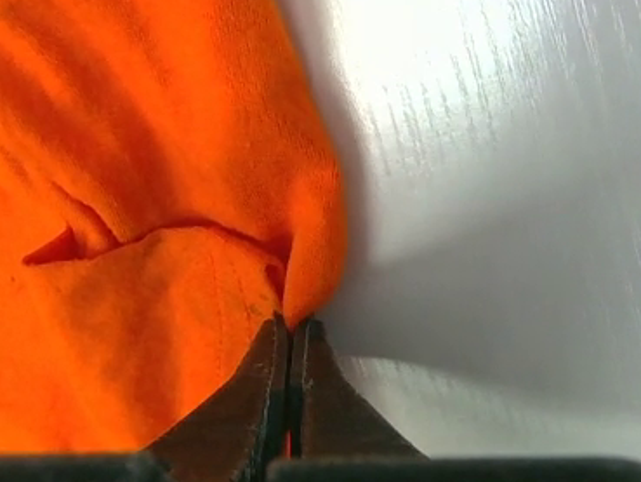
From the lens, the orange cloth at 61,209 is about 16.4 centimeters away.
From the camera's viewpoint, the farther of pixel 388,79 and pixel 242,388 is pixel 388,79.
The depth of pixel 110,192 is 15.3 centimeters.
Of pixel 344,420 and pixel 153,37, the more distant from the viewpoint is pixel 153,37.
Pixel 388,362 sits 14.9 centimeters from the camera.
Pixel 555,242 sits 12.0 centimeters from the camera.
